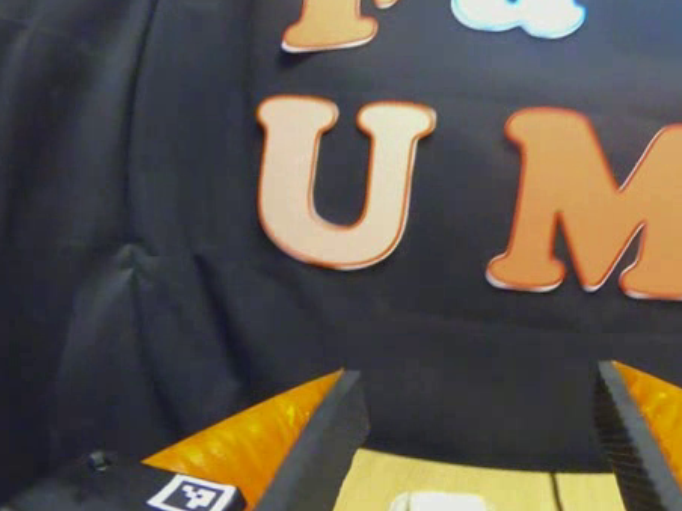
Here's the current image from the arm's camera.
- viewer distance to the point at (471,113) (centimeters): 69.3
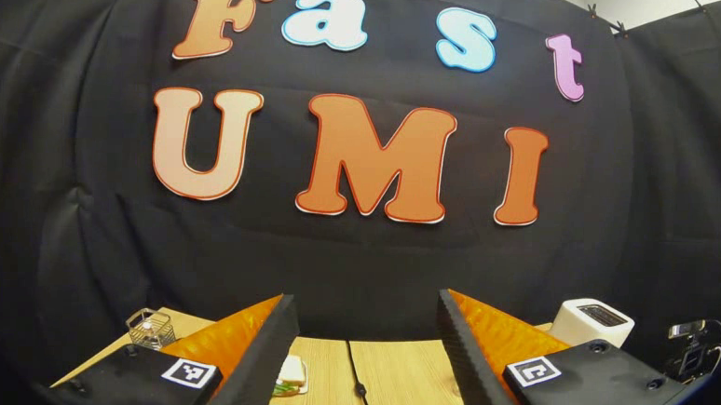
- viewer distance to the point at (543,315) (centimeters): 75.5
